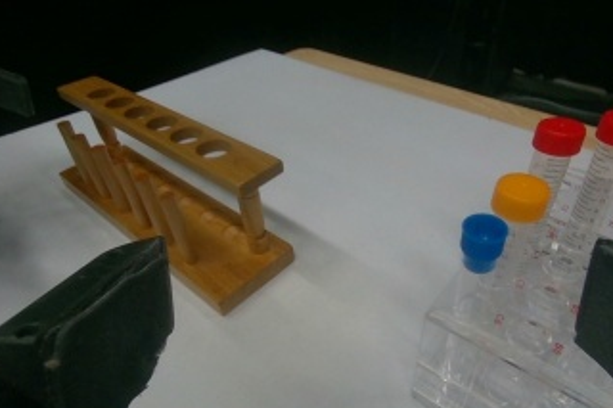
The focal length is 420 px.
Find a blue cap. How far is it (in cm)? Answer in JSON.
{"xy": [485, 228], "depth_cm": 15.3}
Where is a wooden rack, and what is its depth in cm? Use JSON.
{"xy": [228, 255], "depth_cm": 29.2}
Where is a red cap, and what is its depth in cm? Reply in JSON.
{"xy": [558, 138], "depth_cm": 18.5}
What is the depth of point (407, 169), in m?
0.395
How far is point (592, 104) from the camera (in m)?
1.824
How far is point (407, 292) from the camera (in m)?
0.281
